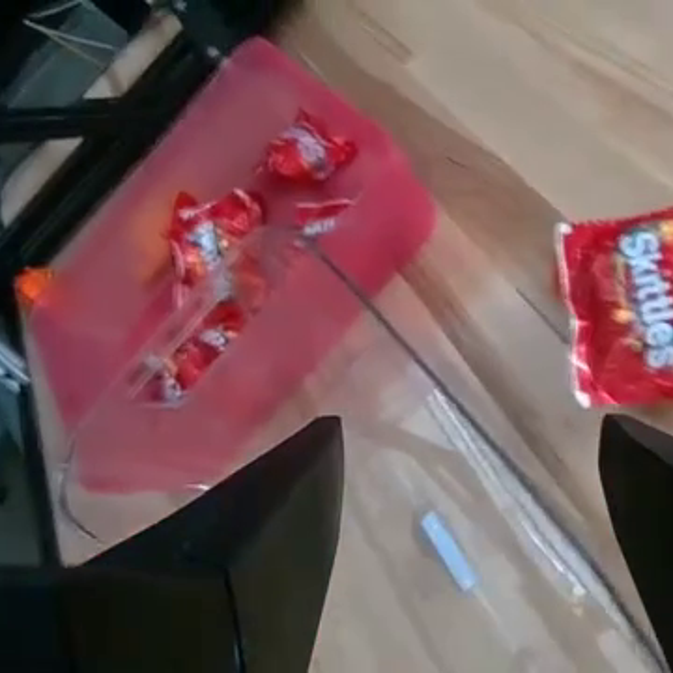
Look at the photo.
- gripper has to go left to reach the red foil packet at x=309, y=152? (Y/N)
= Y.
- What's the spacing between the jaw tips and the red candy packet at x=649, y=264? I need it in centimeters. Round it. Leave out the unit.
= 17
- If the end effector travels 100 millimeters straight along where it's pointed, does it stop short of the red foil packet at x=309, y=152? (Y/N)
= Y.
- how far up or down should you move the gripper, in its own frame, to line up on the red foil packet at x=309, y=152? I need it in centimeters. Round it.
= up: 3
